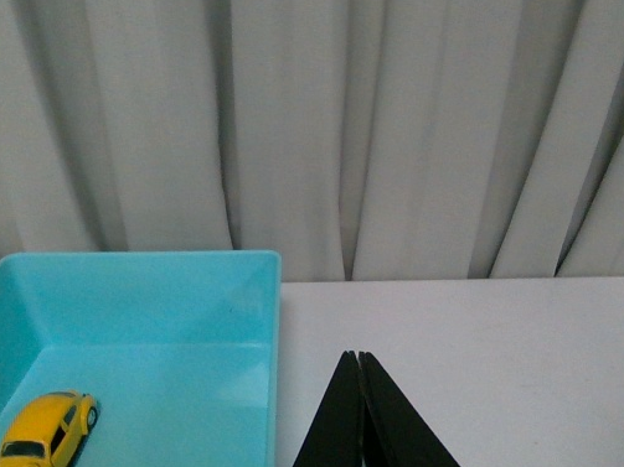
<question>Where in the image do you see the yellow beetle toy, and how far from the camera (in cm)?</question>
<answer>[37, 457], 32cm</answer>
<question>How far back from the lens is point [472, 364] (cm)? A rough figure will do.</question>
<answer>47</answer>
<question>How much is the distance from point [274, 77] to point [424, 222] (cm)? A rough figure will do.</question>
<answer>22</answer>
